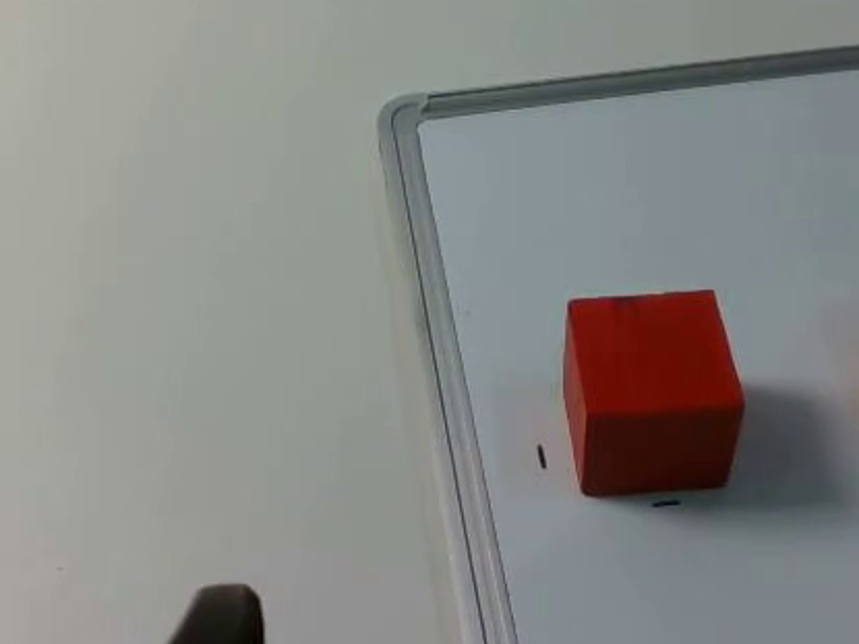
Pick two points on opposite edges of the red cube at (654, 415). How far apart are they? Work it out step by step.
Actual size ≈ 6.9 cm
Endpoints: (647, 296), (660, 492)
Size in pixels = √((660 − 647)² + (492 − 296)²) = 196 px
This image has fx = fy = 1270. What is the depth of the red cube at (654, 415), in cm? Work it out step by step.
Depth = focal length × actual size / size in pixels = 1270 × 6.9 / 196 = 44.7 cm
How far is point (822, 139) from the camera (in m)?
0.559
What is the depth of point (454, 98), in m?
0.597
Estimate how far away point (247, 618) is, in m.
0.106
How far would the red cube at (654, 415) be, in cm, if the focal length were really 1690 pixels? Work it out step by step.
Depth = focal length × actual size / size in pixels = 1690 × 6.9 / 196 = 59.5 cm
